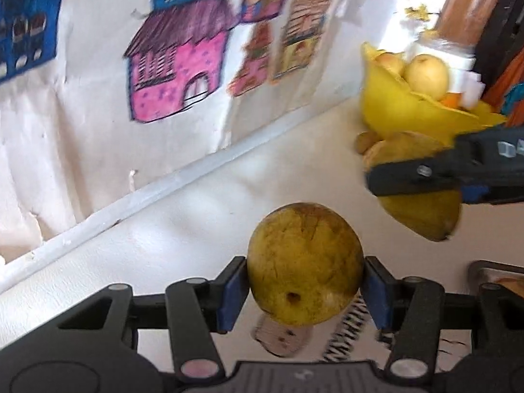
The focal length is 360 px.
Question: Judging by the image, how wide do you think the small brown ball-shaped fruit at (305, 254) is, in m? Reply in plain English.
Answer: To grasp the small brown ball-shaped fruit at (305, 254), the gripper must open about 0.045 m.

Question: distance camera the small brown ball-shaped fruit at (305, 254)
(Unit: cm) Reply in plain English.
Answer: The z-distance from the camera to the small brown ball-shaped fruit at (305, 254) is 12.6 cm.

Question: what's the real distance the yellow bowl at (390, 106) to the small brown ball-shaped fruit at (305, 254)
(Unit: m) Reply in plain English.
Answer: The Euclidean distance from the yellow bowl at (390, 106) to the small brown ball-shaped fruit at (305, 254) measures 0.331 m.

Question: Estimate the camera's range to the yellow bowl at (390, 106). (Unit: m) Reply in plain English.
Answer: Seen from the camera, the yellow bowl at (390, 106) lies at a depth of 0.419 m.

